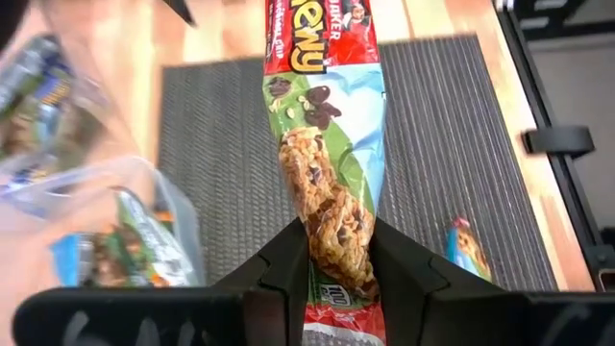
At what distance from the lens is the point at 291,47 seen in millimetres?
100

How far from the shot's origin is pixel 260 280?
62 mm

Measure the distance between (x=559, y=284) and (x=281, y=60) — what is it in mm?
310

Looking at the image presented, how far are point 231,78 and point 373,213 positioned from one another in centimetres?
30.1

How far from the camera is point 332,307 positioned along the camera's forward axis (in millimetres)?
93

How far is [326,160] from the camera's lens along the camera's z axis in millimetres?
94

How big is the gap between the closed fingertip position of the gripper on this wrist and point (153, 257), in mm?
206

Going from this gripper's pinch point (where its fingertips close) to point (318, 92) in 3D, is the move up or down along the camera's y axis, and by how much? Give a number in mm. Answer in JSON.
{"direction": "up", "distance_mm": 45}

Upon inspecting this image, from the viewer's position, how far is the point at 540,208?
0.29m

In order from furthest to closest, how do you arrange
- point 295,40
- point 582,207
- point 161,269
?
point 582,207
point 161,269
point 295,40

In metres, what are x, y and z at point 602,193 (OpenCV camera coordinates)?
(0.274, 0.017, 0.288)

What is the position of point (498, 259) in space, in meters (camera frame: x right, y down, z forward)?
(0.168, 0.075, 0.275)

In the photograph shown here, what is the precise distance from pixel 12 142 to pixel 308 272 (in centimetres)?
38.3

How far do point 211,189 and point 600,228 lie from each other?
36.2cm

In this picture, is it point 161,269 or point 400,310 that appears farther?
point 161,269

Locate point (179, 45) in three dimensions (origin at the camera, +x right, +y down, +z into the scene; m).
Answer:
(-0.154, -0.154, 0.365)

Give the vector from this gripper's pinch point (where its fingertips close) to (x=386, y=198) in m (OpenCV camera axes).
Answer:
(0.063, 0.002, 0.187)

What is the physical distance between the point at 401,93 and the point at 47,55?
39.6 centimetres

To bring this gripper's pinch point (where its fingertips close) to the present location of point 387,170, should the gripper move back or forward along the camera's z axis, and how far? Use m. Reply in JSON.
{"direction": "forward", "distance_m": 0.196}

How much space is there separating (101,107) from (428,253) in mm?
379

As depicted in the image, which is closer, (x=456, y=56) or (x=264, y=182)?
(x=264, y=182)

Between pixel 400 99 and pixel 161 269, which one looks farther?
pixel 400 99

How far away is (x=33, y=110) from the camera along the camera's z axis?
327mm

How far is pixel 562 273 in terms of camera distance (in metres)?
0.27

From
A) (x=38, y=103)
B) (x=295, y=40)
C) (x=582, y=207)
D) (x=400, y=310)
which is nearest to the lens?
(x=400, y=310)

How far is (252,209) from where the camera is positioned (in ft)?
0.99

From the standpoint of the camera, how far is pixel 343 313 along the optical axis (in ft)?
0.30
